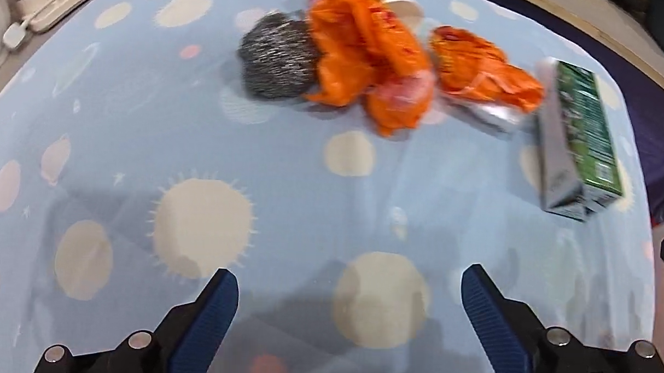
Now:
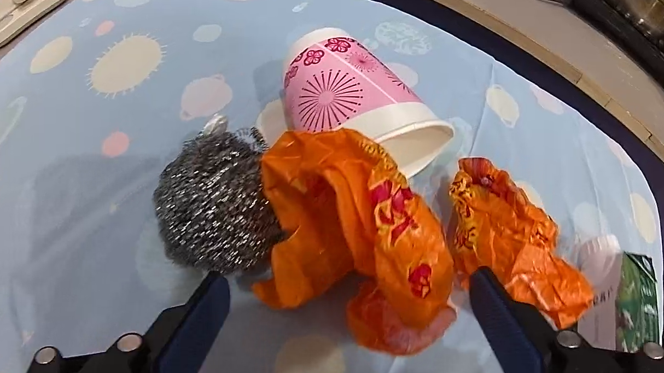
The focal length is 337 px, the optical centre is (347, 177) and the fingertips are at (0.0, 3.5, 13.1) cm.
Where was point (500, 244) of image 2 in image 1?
[467, 62]
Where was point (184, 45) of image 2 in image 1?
out of view
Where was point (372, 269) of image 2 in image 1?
[378, 55]
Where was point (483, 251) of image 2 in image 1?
[457, 68]
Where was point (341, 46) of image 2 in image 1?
out of view
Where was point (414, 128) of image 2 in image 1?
[395, 0]
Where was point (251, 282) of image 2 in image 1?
[304, 97]
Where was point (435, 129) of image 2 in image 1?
[409, 3]
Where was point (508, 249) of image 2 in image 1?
[472, 63]
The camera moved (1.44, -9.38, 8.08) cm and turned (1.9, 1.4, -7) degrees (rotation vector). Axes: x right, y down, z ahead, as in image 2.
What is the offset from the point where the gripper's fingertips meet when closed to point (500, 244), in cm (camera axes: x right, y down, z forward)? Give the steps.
In image 1: (467, 62)
Lens distortion: too large to triangulate
Depth: about 14.1 cm
Right of the camera: about 7.0 cm
Down from the camera: about 3.1 cm
Offset = (right, down, depth) - fingertips = (7.0, 3.1, 14.1) - (0.0, 3.5, 13.1) = (7.0, -0.4, 1.0) cm
Would closing now pinch that exact spot? no
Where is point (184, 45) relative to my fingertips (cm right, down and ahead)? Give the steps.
In image 1: out of view, so can't triangulate
Depth: about 22.0 cm
Right of the camera: about -12.4 cm
Down from the camera: about -10.0 cm
Offset = (right, down, depth) - fingertips = (-12.4, -10.0, 22.0) - (0.0, 3.5, 13.1) = (-12.4, -13.5, 8.9) cm
Would closing now pinch that exact spot? no
